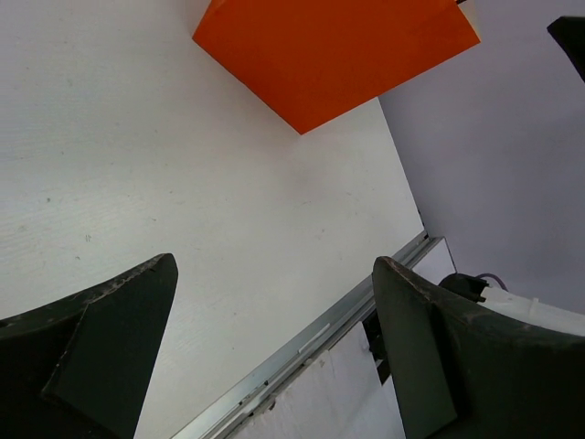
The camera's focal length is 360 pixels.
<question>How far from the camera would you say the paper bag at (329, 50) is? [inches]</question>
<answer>16.7 in</answer>
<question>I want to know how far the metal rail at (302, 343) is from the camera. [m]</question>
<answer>0.481 m</answer>
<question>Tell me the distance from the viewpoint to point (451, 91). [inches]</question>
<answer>29.0 in</answer>
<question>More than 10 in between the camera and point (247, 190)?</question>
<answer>Yep</answer>
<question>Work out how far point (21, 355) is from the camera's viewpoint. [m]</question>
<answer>0.065 m</answer>
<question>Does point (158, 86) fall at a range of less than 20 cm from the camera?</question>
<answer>Nope</answer>
